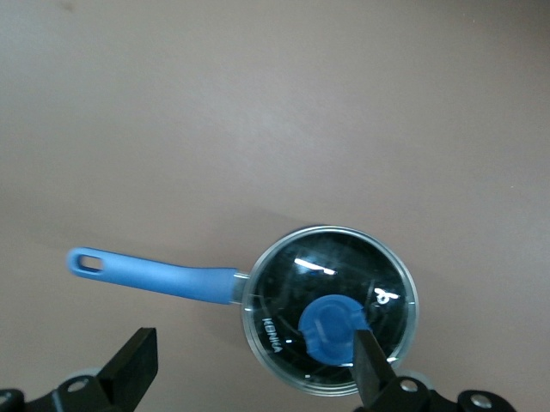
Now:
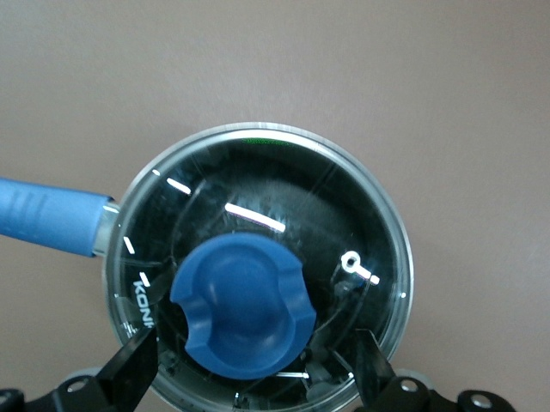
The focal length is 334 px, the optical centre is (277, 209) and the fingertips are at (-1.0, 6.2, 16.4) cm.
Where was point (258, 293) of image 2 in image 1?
[341, 322]
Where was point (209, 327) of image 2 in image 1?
[318, 341]
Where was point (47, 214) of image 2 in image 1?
[207, 284]
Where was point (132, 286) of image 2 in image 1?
[261, 321]
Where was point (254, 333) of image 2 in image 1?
[341, 341]
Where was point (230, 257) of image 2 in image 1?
[326, 306]
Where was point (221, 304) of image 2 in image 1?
[323, 329]
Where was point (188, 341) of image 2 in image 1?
[308, 348]
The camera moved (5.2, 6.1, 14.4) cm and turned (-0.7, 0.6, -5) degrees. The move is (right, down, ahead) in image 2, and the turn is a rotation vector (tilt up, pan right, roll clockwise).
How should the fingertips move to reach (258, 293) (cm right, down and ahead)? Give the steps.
Match in image 1: (341, 322)
Lens distortion: small
With the camera's turn undone = (341, 322) rotated by (0.7, -0.6, 5) degrees = (327, 322)
Parallax in x = 327 - 258 = 69 px
Pixels from centre = 327 - 277 = 50 px
Depth = (focal length × move right - pixels from centre × move ahead) / parallax = (334 × 5.2 - 50 × 14.4) / 69 = (1736.8 - 720) / 69 = 1016.8 / 69 = 14.7 cm
Right of the camera = (x - centre x) × depth / focal length = (258 - 277) × 14.7 / 334 = -0.8 cm
Down from the camera = (y - centre y) × depth / focal length = (293 - 209) × 14.7 / 334 = 3.7 cm
Offset = (right, down, depth) - fingertips = (-0.8, 3.7, 14.7) - (-1.0, 6.2, 16.4) = (0.2, -2.5, -1.7) cm
Between the fingers? no
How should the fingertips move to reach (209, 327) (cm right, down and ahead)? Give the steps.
Match in image 1: (318, 341)
Lens distortion: small
With the camera's turn undone = (318, 341) rotated by (0.7, -0.6, 5) degrees = (303, 339)
Parallax in x = 303 - 209 = 94 px
Pixels from centre = 303 - 277 = 26 px
Depth = (focal length × move right - pixels from centre × move ahead) / parallax = (334 × 5.2 - 26 × 14.4) / 94 = (1736.8 - 374.4) / 94 = 1362.4 / 94 = 14.5 cm
Right of the camera = (x - centre x) × depth / focal length = (209 - 277) × 14.5 / 334 = -3.0 cm
Down from the camera = (y - centre y) × depth / focal length = (327 - 209) × 14.5 / 334 = 5.1 cm
Offset = (right, down, depth) - fingertips = (-3.0, 5.1, 14.5) - (-1.0, 6.2, 16.4) = (-2.0, -1.1, -1.9) cm
Between the fingers? maybe
